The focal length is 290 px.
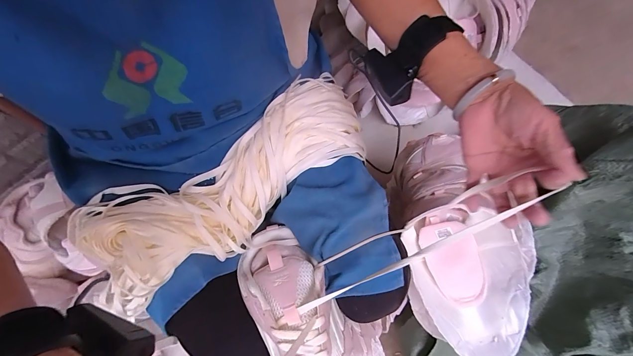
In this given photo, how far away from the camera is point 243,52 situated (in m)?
0.258

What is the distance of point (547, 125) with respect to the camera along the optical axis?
24.8cm

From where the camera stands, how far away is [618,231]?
1.525 feet

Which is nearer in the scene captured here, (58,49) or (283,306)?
(58,49)

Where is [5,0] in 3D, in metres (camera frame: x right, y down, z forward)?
(-0.170, -0.097, 0.157)

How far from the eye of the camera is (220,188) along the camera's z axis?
0.344 meters

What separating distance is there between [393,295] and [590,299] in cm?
39.0

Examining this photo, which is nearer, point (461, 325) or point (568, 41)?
point (461, 325)

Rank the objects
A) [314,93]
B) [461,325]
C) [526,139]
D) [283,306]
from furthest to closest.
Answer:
[461,325]
[314,93]
[283,306]
[526,139]

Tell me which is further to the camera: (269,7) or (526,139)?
(526,139)

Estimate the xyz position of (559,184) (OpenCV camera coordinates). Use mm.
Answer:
(204, 5, 241)

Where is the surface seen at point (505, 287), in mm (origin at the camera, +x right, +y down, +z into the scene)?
(273, 158, 415)

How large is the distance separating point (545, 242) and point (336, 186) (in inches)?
18.52

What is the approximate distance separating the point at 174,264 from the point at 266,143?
176mm

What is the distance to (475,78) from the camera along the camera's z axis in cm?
28.5

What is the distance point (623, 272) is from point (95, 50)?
74.4cm

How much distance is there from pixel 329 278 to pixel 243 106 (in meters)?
0.219

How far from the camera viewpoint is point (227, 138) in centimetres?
33.5

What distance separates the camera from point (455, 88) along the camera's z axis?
0.298 m

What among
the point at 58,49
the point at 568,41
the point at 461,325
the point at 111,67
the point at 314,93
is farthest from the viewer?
the point at 568,41

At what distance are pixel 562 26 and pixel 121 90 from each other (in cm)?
139.5

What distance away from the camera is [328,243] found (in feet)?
1.121

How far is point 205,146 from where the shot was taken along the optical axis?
31.9 centimetres
